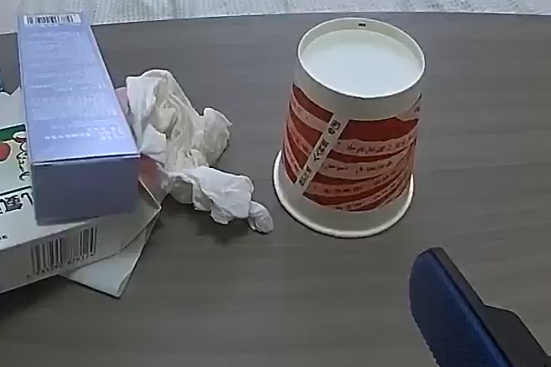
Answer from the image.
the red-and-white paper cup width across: 5.7 cm
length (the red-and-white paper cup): 10.0 cm
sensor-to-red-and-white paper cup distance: 19.7 cm
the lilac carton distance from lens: 20.1 cm
